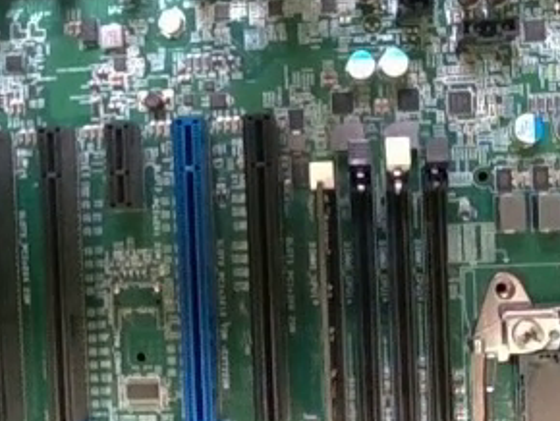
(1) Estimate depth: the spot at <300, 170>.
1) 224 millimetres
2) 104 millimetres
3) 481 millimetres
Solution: 1)
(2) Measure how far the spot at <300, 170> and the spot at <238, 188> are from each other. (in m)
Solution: 0.019 metres
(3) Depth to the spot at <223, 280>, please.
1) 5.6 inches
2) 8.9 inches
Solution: 2)
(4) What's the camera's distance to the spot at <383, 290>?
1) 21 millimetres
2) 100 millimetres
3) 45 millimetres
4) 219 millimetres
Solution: 4)
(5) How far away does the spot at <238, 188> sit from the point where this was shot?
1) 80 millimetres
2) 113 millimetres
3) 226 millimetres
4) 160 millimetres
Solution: 3)
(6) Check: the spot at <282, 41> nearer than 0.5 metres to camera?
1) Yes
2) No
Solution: 1)
